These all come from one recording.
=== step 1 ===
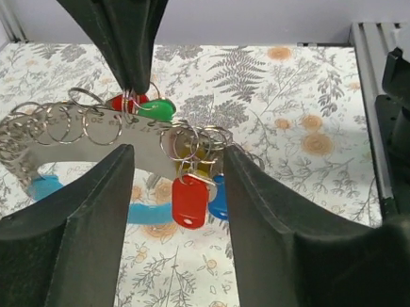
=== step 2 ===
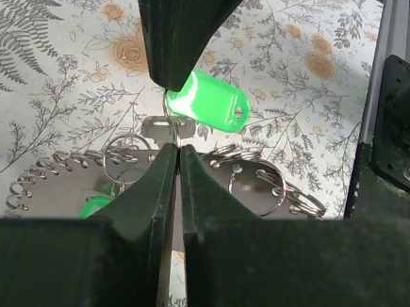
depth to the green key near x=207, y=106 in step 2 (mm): 165
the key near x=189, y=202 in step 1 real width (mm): 22
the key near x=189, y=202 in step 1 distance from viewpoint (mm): 219
